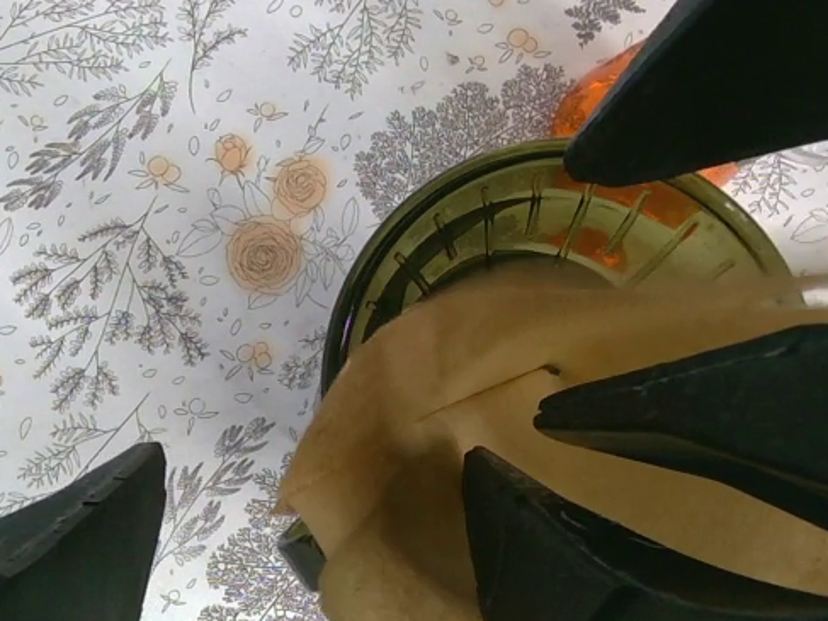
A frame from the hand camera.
- In the left-right direction, how far is the tan paper coffee filter from the fingers?
[a] 3.1 centimeters to the left
[b] 3.1 centimeters to the right
- [b]
- Forward distance along the gripper's axis, fingertips to the tan paper coffee filter (centimeters)?
- 1.2 centimeters.
